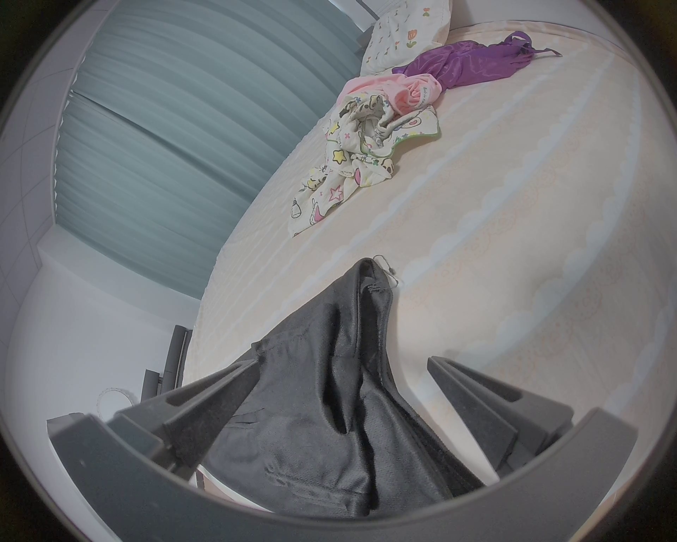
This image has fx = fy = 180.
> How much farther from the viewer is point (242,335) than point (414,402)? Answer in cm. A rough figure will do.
23 cm
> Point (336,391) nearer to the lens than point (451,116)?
Yep
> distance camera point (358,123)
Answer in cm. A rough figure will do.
21 cm
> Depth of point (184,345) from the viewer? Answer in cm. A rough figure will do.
173 cm
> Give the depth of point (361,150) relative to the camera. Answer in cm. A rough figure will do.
22 cm
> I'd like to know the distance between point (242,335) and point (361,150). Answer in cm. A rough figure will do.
39 cm
